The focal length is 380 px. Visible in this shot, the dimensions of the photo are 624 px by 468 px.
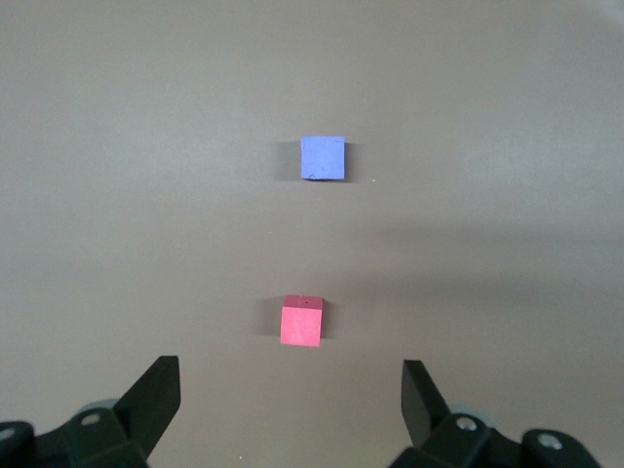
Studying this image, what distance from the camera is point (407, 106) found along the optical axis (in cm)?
57.8

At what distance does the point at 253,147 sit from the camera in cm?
58.9

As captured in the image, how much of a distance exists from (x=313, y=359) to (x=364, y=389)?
0.102m

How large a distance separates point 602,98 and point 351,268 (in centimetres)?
46.3

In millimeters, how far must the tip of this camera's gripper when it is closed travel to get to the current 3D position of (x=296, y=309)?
404

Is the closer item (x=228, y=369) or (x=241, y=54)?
(x=241, y=54)

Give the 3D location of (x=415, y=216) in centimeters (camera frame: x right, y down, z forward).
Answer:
(16.0, -3.4, 60.1)

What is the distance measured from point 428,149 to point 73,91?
1.830 feet

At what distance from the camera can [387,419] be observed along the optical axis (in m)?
0.649

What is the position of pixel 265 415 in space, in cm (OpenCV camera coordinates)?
(-8.6, 30.8, 65.2)

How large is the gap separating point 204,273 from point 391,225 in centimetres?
31.3

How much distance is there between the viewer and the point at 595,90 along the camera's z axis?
0.571 m

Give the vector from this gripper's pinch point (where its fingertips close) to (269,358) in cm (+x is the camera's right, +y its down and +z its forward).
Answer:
(-6.6, 14.1, 47.3)

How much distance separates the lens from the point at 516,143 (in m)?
0.584

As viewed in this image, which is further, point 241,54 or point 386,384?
point 386,384

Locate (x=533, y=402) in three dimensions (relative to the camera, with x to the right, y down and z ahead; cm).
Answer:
(37.4, 28.1, 64.1)

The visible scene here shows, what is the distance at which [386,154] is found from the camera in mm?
588

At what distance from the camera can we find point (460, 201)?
59.7cm

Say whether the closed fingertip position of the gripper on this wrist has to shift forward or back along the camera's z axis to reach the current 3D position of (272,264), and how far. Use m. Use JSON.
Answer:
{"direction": "forward", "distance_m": 0.450}

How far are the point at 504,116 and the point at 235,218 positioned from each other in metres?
0.448

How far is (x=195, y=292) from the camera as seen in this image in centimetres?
62.3

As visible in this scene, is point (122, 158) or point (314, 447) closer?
point (122, 158)

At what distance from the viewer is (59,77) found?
22.73 inches

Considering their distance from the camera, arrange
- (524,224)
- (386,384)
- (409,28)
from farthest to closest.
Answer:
(386,384) → (524,224) → (409,28)

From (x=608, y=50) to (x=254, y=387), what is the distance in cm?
76.9

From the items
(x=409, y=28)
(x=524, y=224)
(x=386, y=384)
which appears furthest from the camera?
(x=386, y=384)

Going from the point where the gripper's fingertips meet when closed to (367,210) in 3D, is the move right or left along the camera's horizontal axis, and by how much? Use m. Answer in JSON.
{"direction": "right", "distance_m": 0.093}
